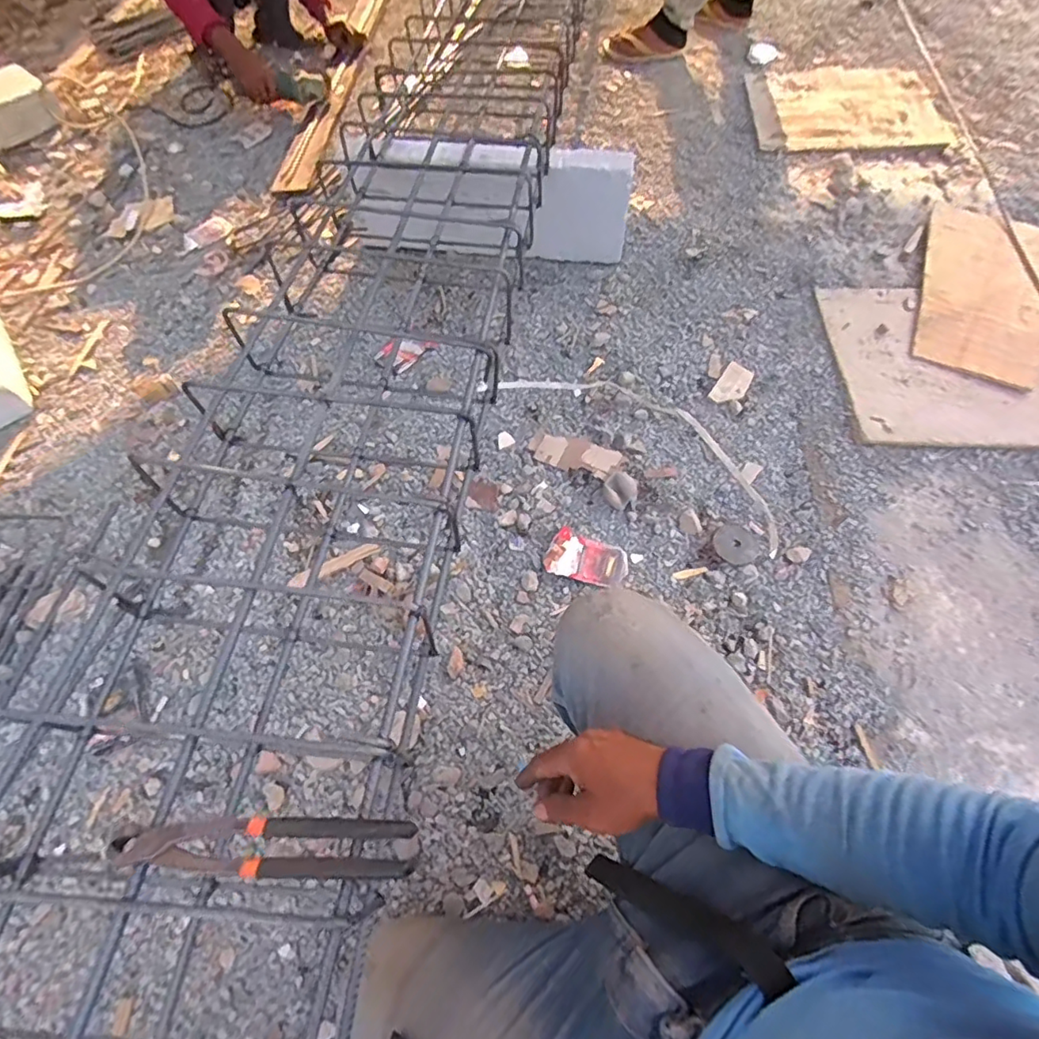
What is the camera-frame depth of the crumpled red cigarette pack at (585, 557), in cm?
88.5
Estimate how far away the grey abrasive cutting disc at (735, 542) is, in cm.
88.3
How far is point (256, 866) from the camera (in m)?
0.420
